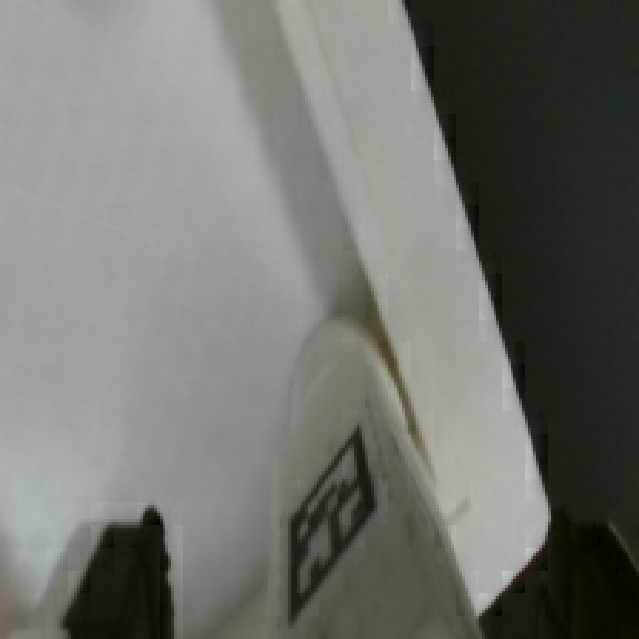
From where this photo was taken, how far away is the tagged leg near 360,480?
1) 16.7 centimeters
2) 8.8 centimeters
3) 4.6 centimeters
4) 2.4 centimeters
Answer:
2) 8.8 centimeters
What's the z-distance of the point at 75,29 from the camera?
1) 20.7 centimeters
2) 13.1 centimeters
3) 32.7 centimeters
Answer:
2) 13.1 centimeters
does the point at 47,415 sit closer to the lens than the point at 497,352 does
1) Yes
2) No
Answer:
2) No
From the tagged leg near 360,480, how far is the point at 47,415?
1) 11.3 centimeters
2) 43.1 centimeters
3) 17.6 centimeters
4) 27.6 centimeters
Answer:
1) 11.3 centimeters
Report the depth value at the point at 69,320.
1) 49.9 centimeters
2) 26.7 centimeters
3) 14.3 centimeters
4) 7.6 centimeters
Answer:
3) 14.3 centimeters
